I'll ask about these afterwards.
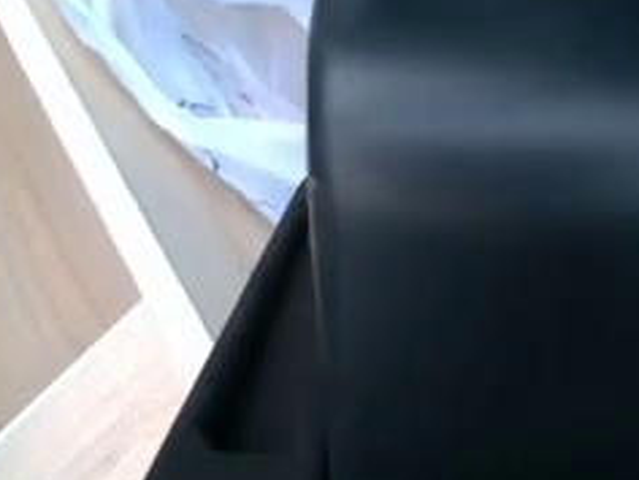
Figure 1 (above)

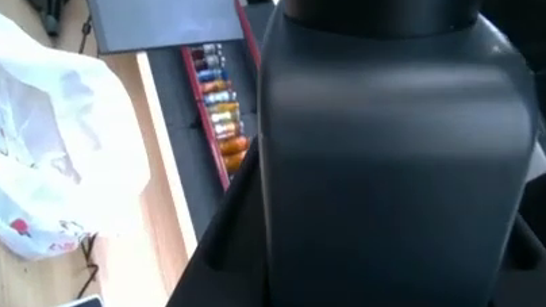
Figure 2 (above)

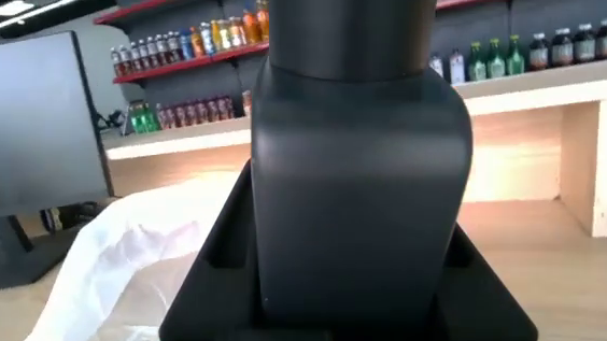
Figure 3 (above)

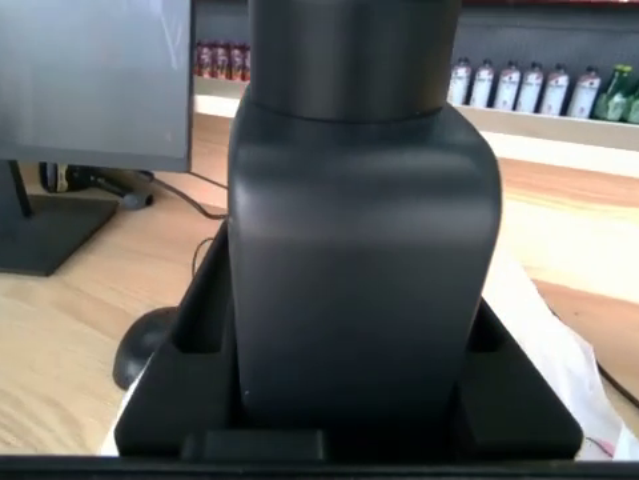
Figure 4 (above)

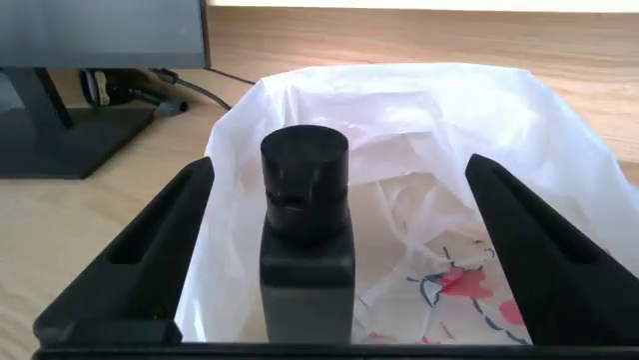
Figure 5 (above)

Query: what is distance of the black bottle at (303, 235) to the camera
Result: 0.110 meters
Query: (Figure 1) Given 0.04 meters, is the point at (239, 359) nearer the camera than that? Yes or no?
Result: no
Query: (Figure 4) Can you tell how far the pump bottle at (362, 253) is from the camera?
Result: 0.058 meters
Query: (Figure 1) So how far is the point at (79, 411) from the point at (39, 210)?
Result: 0.850 meters
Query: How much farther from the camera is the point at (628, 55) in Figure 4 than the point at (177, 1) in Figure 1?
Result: 0.905 meters
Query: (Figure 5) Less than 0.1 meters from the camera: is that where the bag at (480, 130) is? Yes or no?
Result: no
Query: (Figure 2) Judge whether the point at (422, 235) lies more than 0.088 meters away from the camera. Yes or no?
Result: no
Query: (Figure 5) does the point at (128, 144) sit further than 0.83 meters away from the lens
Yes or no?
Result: no
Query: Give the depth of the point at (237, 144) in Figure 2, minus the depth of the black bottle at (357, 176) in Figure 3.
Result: 2.655 meters
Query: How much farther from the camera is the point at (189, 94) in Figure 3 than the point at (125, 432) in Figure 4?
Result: 2.529 meters
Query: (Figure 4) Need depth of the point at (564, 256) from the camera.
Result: 0.485 meters
